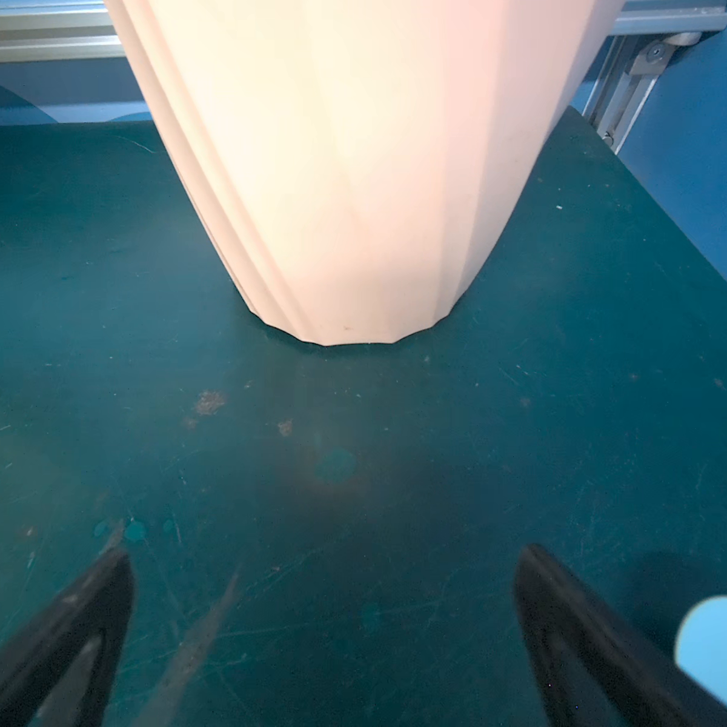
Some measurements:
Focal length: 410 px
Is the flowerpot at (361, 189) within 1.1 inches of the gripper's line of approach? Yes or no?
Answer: no
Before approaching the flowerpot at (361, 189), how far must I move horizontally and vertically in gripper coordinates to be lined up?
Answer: right 15 millimeters, then up 70 millimeters
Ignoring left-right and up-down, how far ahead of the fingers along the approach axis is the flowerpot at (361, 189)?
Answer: 83 millimeters
